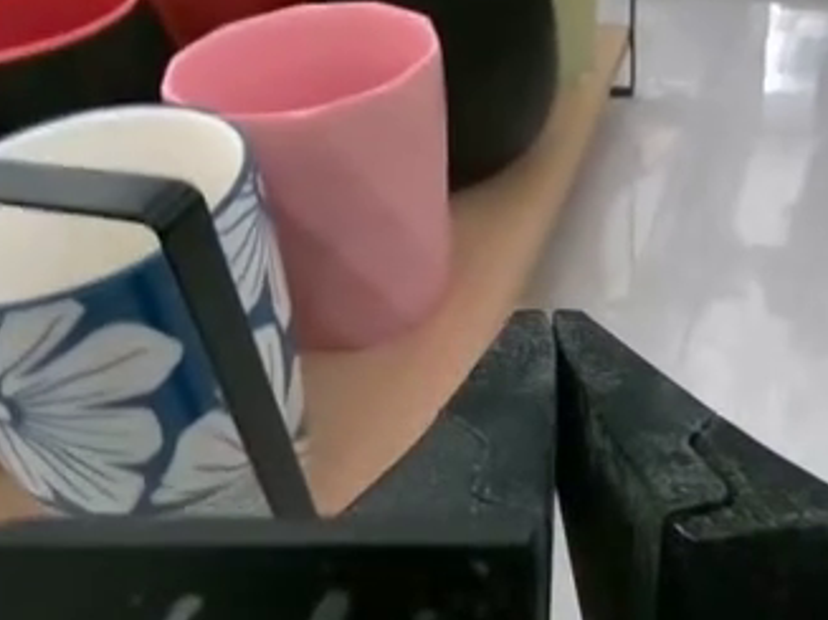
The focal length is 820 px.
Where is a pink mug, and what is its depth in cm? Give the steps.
Position in the image: (320, 74)
Edges: (271, 14), (435, 308)
Size in the image = sqrt((435 - 271)^2 + (308 - 14)^2) = 337 px
True size ≈ 12.2 cm
Depth = focal length * true size / size in the image = 820 * 12.2 / 337 = 29.7 cm
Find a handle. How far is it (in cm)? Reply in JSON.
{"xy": [160, 203], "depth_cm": 12.3}
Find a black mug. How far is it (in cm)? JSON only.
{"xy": [487, 6], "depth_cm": 31.9}
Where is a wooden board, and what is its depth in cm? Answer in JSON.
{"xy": [381, 388], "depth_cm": 27.1}
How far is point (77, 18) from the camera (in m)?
0.318
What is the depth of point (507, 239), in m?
0.336
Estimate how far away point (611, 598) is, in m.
0.076
